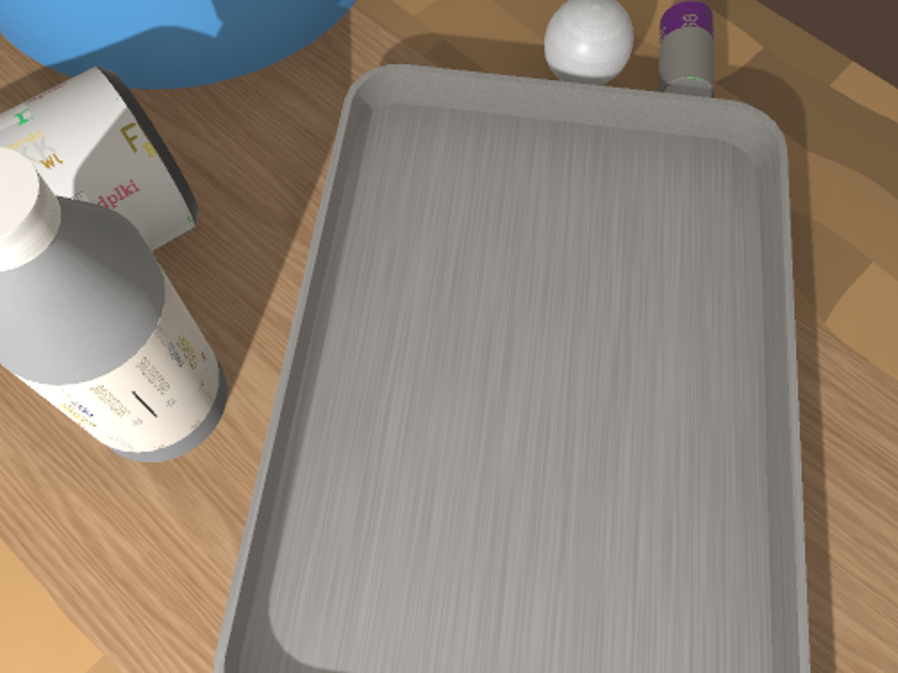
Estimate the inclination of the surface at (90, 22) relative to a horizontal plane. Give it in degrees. 86°
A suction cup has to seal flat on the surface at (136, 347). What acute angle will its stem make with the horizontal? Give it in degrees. 0°
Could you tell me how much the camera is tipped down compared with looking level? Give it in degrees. 65°
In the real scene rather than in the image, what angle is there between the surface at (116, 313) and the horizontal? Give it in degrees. 61°
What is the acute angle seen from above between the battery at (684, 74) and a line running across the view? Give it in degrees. 83°
